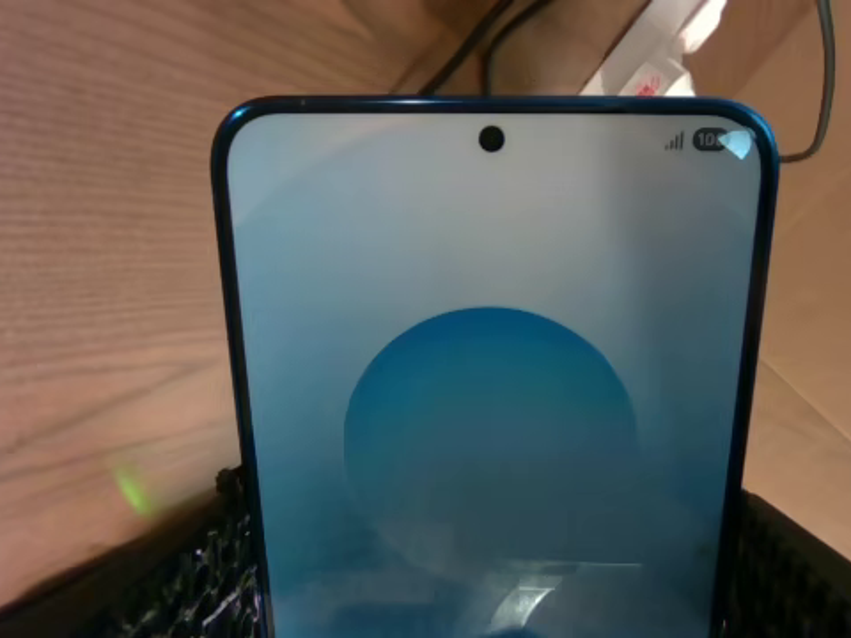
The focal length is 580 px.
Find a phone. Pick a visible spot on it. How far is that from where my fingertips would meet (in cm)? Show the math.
Where the fingertips would meet: pixel (489, 523), depth ≈ 9.5 cm
Phone: pixel (493, 254), depth ≈ 7.9 cm
Ahead = object depth - fingertip depth = 7.9 - 9.5 = -1.6 cm
Right of the fingertips ≈ 0.1 cm
Down from the fingertips ≈ -4.3 cm
Total distance = √(ahead² + right² + down²) = √((-1.6)² + 0.1² + (-4.3)²) = 4.6 cm
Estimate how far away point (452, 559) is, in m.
0.09
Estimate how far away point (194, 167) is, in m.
0.20
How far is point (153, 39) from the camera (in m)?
0.15
